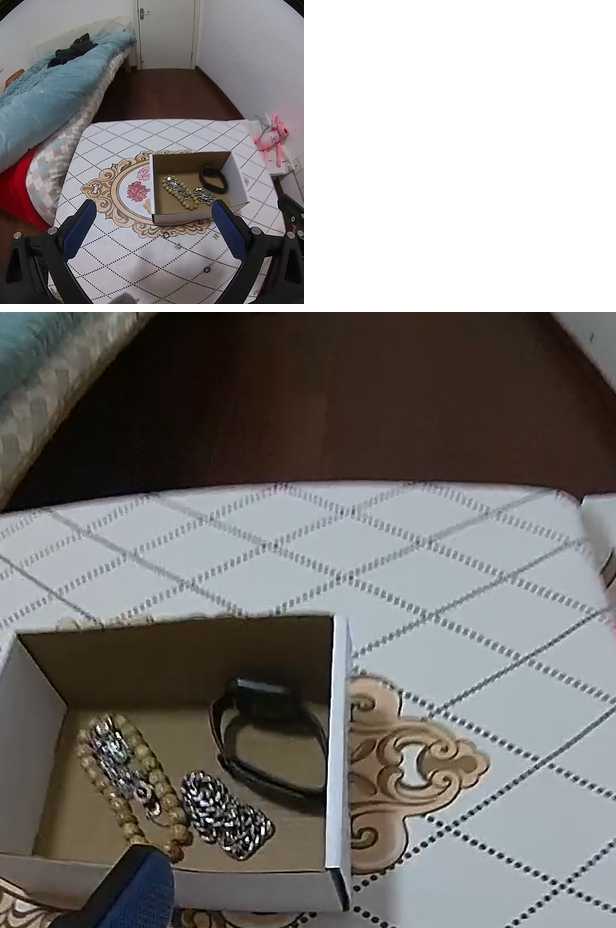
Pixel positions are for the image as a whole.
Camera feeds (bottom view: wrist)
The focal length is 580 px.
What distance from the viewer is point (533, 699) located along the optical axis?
0.298m

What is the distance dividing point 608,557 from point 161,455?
3.619 feet

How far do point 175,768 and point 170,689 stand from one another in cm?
4.1

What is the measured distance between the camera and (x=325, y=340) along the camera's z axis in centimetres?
168.4

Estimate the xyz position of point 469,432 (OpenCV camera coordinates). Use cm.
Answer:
(36.0, -44.6, 126.9)

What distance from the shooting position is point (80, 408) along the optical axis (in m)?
1.554

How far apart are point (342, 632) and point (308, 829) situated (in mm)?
96

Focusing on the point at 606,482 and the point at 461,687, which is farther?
the point at 606,482

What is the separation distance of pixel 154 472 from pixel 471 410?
767 millimetres

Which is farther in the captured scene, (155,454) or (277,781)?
(155,454)

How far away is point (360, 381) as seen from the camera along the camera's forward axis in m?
1.466

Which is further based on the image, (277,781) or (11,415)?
(11,415)

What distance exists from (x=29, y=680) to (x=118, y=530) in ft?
0.577

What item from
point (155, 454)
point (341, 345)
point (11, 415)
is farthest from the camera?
point (341, 345)

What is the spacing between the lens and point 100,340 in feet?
2.766

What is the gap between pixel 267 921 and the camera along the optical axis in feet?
0.782

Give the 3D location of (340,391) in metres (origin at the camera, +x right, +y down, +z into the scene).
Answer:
(0.066, -0.596, 1.434)

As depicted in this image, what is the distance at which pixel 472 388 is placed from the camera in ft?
4.623

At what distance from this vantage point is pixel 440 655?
1.061ft

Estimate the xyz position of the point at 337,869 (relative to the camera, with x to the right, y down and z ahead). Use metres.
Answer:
(0.008, 0.084, 0.184)

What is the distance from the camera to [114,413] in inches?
58.93

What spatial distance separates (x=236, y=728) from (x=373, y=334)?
1709 millimetres

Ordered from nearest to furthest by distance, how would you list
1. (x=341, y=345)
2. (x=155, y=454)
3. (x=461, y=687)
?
(x=461, y=687) < (x=155, y=454) < (x=341, y=345)
